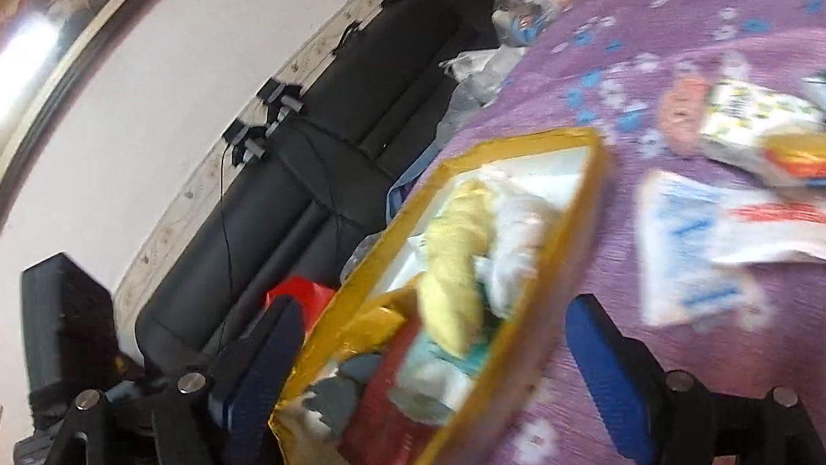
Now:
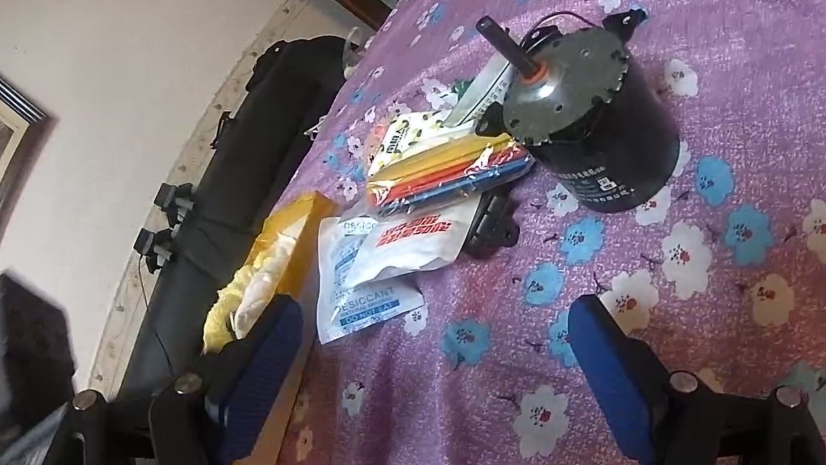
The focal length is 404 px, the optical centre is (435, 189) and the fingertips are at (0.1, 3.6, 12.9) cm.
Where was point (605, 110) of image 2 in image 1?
out of view
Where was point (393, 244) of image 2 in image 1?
[774, 224]
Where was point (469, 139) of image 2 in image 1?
out of view
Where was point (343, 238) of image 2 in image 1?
[668, 199]
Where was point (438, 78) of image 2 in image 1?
[745, 55]
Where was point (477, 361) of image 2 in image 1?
out of view
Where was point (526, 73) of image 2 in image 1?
out of view
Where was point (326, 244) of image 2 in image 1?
[647, 201]
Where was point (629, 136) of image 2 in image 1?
out of view
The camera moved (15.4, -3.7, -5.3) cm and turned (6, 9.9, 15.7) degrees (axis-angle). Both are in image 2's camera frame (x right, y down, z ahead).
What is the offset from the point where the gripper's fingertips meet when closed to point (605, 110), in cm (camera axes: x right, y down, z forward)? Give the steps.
Match in image 1: out of view, so can't triangulate
Depth ≈ 12.1 cm
Right of the camera ≈ 5.5 cm
Down from the camera ≈ -2.6 cm
From the fingertips = (right, down, depth) - fingertips = (5.5, -2.6, 12.1) - (0.1, 3.6, 12.9) = (5.4, -6.2, -0.8) cm
Would the fingertips close on that exact spot? no
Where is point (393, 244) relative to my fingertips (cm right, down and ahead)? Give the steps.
Match in image 1: (774, 224)
Lens distortion: too large to triangulate
Depth ≈ 20.7 cm
Right of the camera = (x - centre x) * depth / focal length = (393 - 435) * 20.7 / 404 = -2.2 cm
Down from the camera = (y - centre y) * depth / focal length = (244 - 189) * 20.7 / 404 = 2.8 cm
From the fingertips = (right, down, depth) - fingertips = (-2.2, 2.8, 20.7) - (0.1, 3.6, 12.9) = (-2.3, -0.8, 7.8) cm
Would the fingertips close on that exact spot? no
